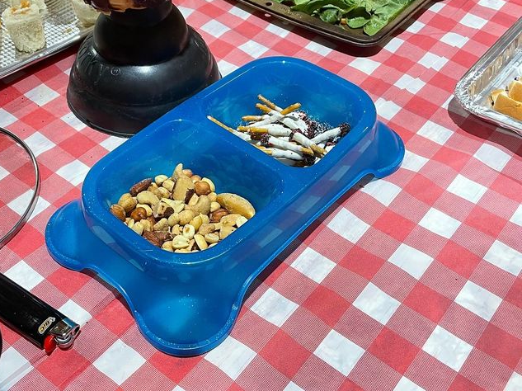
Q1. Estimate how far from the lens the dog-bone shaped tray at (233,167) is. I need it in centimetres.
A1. About 66.6 cm

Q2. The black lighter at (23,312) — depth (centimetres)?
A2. About 58.9 cm

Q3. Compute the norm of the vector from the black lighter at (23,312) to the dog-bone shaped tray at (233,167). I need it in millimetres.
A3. About 190 mm

